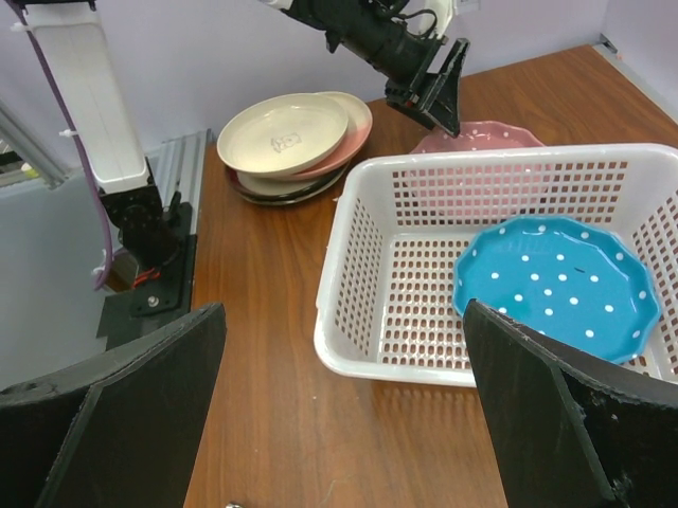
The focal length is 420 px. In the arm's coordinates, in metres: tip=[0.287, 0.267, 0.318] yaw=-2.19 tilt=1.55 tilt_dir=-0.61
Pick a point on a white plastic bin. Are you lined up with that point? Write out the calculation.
White plastic bin: pixel (410, 211)
Going straight down, the gripper lands at: (408, 479)
Offset right in the picture ≈ 0.032 m
Offset up in the picture ≈ 0.291 m
Picture right, in the arm's axes = (cos(yaw), sin(yaw)) = (cos(-2.19), sin(-2.19)) = (-0.580, -0.814)
Picture up, in the arm's axes = (-sin(yaw), cos(yaw)) = (0.814, -0.580)
Move = offset right × picture right + offset up × picture up = 0.032 × (-0.580, -0.814) + 0.291 × (0.814, -0.580) = (0.218, -0.195) m
Target = tip + move = (0.287, 0.267) + (0.218, -0.195) = (0.505, 0.072) m
Distance to move = √(0.218² + (-0.195)²) = 0.292 m
Lined up (within 0.02 m)? 0.292 ≥ 0.02, so no
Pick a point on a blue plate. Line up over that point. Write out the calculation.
Blue plate: pixel (556, 274)
Going straight down, the gripper lands at: (408, 479)
Offset right in the picture ≈ 0.180 m
Offset up in the picture ≈ 0.191 m
Picture right, in the arm's axes = (cos(yaw), sin(yaw)) = (cos(-2.19), sin(-2.19)) = (-0.580, -0.814)
Picture up, in the arm's axes = (-sin(yaw), cos(yaw)) = (0.814, -0.580)
Move = offset right × picture right + offset up × picture up = 0.180 × (-0.580, -0.814) + 0.191 × (0.814, -0.580) = (0.051, -0.257) m
Target = tip + move = (0.287, 0.267) + (0.051, -0.257) = (0.338, 0.010) m
Distance to move = √(0.051² + (-0.257)²) = 0.262 m
Lined up already (within 0.02 m)? 0.262 ≥ 0.02, so no
